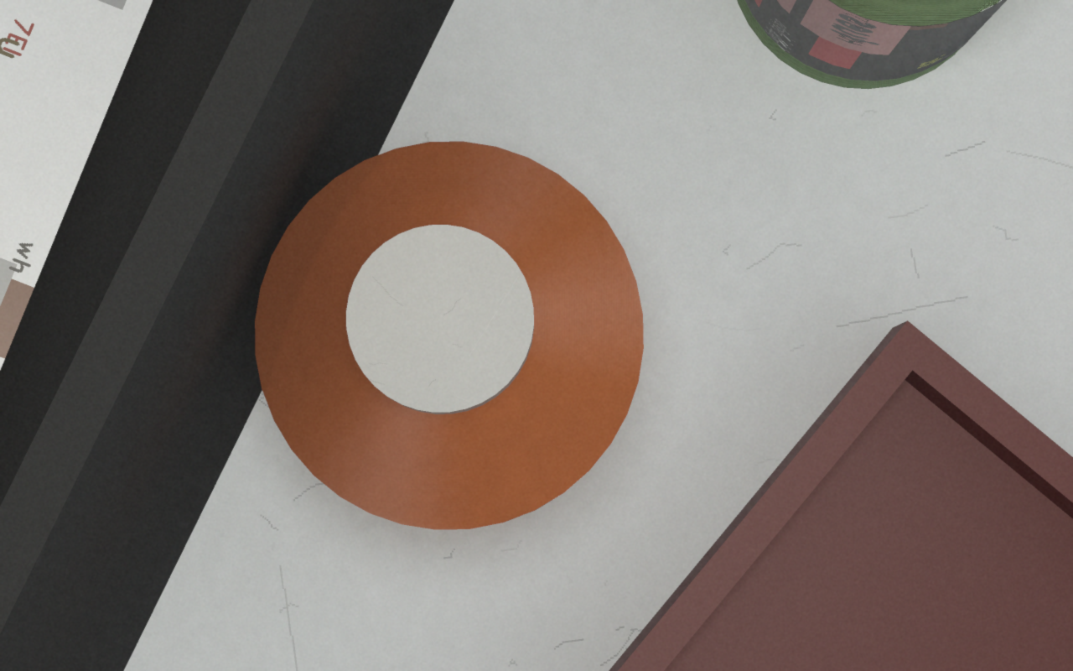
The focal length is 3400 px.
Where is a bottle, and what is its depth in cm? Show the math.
Location: (448, 335)
Opposite edges: (444, 141), (454, 529)
Span in the image = √((454 - 444)² + (529 - 141)²) = 388 px
Actual span ≈ 6.8 cm
Distance = focal length · actual span / span in the image = 3400 · 6.8 / 388 = 59.6 cm
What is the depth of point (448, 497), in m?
0.59
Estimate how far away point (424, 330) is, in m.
0.54
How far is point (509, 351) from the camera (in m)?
0.54
